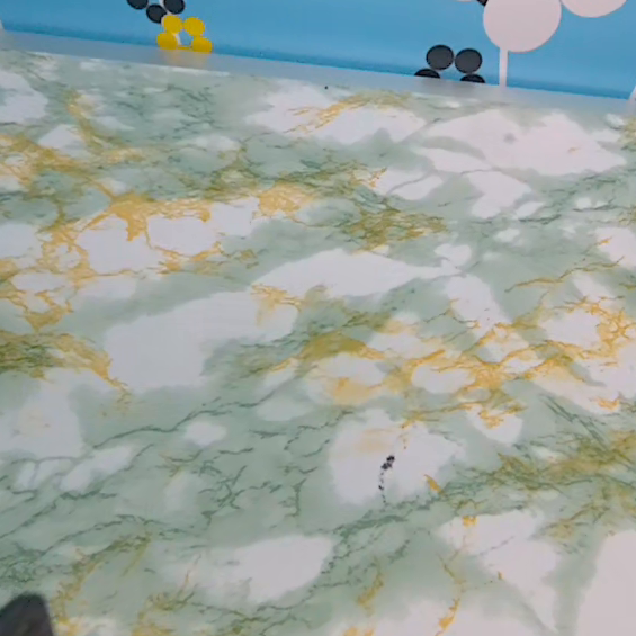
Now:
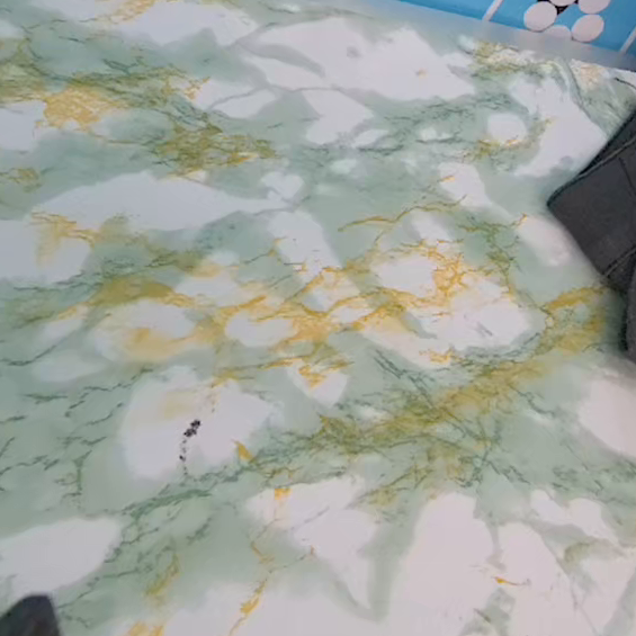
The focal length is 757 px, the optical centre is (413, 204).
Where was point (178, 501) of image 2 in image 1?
[379, 524]
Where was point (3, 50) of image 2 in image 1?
[226, 159]
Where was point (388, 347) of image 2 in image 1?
[559, 394]
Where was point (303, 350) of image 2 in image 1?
[480, 396]
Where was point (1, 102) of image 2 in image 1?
[226, 200]
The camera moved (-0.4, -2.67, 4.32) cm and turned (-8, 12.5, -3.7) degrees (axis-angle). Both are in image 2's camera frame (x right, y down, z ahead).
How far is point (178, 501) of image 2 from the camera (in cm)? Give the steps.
Same point in image 1: (379, 524)
Lens distortion: small, but non-square pixels can throw off triangulation
Depth by eye ≈ 29.5 cm
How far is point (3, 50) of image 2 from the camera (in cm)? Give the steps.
Same point in image 1: (226, 159)
Lens distortion: small, but non-square pixels can throw off triangulation
Depth by eye ≈ 37.1 cm
